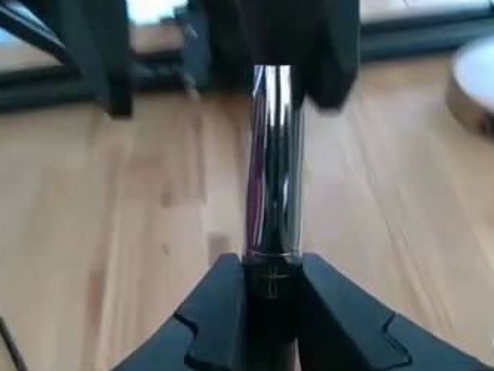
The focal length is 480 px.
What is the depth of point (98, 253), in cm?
42.7
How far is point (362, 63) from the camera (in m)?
0.569
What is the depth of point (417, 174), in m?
0.444
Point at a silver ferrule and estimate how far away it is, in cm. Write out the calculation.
Pixel: (273, 180)
Opposite edges: (271, 273), (278, 66)
Span in the image = √((278 - 271)² + (273 - 66)²) = 207 px
Actual span ≈ 4.0 cm
Distance from the camera = focal length · actual span / span in the image = 480 · 4.0 / 207 = 9.3 cm
